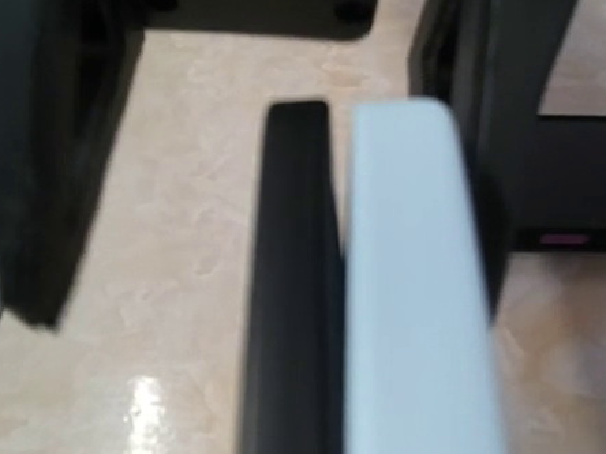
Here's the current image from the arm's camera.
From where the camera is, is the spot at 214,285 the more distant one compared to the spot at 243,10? yes
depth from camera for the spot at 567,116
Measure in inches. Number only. 11.6
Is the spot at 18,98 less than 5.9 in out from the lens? yes
